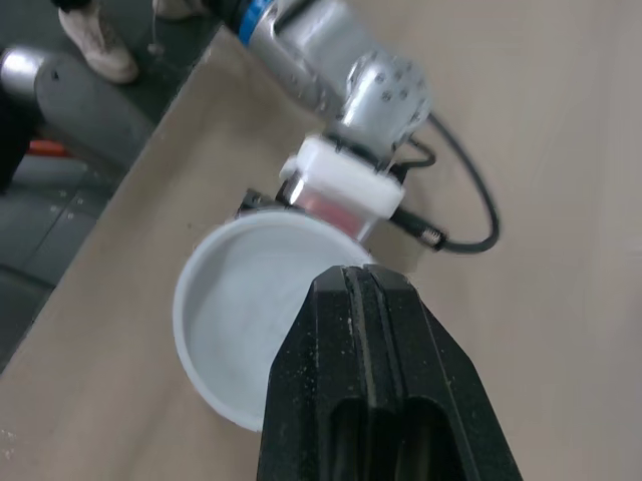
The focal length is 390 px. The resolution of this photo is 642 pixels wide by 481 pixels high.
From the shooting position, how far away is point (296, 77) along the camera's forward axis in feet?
0.77

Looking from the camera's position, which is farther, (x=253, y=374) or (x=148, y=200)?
(x=148, y=200)

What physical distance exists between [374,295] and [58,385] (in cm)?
21.8

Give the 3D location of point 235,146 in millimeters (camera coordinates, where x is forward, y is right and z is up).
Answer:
(274, -62, 66)

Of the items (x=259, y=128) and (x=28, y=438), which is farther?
(x=259, y=128)

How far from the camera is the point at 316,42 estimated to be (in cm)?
21.9

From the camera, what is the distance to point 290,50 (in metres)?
0.22

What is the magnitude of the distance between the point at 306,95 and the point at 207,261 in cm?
16.8

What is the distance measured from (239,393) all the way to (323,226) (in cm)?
5.1

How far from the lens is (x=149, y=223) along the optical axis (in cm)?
24.5

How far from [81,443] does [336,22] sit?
0.27 metres

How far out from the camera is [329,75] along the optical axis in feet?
0.73

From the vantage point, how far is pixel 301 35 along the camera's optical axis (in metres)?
0.22

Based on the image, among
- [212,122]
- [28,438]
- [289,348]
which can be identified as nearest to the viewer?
[289,348]

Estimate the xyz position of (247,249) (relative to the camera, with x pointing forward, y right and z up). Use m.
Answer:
(0.108, -0.021, -0.002)

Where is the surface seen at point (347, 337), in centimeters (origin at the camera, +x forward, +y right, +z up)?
(6.3, 0.4, -1.6)

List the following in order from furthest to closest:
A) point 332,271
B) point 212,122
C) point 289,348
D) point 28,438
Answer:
point 212,122 → point 28,438 → point 332,271 → point 289,348

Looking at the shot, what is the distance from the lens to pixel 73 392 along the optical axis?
21.2cm

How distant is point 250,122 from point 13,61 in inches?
8.53

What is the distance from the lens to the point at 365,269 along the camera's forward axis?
0.09 metres

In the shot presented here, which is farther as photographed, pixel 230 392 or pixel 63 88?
pixel 63 88

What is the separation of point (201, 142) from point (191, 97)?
0.04m

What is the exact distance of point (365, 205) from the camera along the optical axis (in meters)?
0.14
